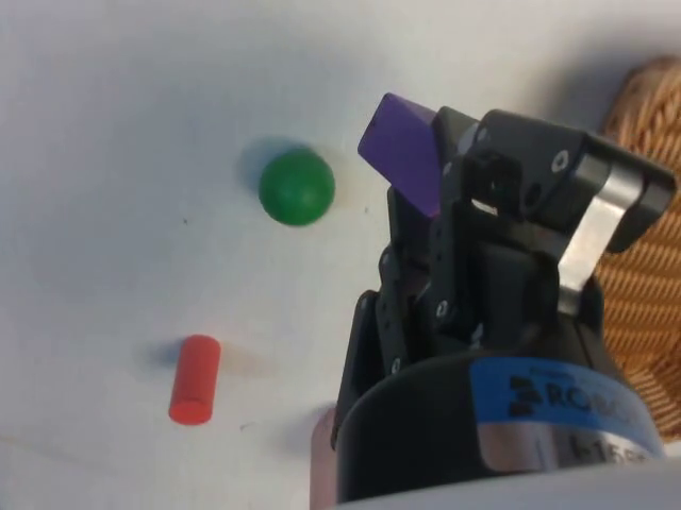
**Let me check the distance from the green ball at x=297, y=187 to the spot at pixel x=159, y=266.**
5.3 inches.

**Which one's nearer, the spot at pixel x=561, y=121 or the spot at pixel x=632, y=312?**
The spot at pixel x=561, y=121.

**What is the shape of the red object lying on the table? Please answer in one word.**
Cylinder

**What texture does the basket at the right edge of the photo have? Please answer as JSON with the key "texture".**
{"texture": "woven"}

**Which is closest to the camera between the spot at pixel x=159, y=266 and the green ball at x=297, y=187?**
The green ball at x=297, y=187.

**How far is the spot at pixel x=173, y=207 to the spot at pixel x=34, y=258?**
4.1 inches.

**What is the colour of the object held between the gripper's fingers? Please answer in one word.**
Purple

